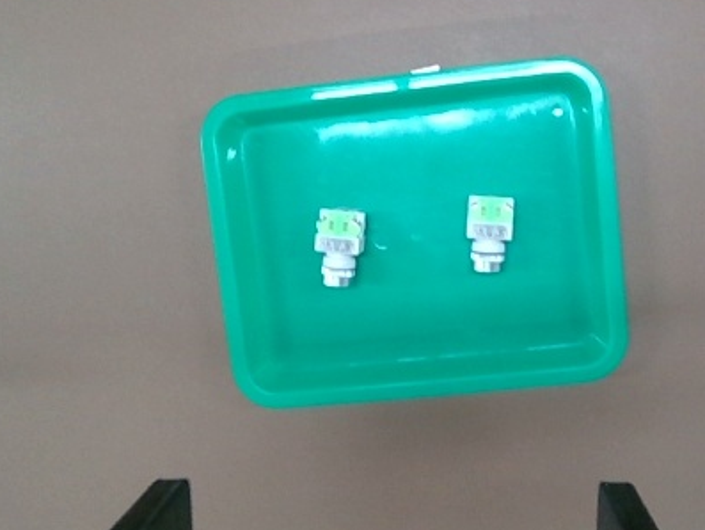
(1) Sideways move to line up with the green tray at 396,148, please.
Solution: left by 0.028 m
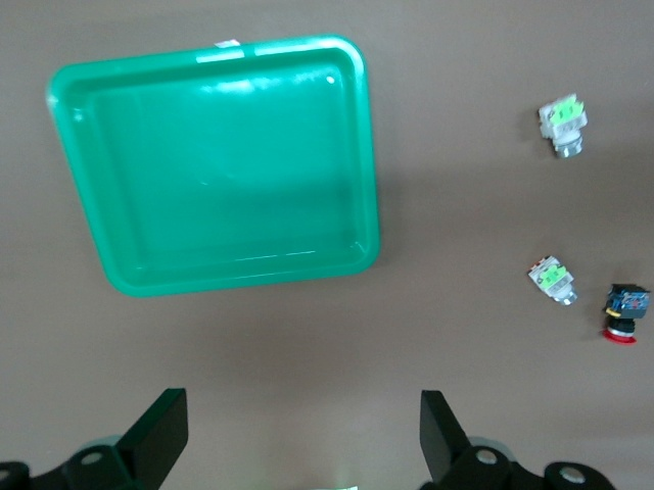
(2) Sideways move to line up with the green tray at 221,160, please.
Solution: left by 0.117 m
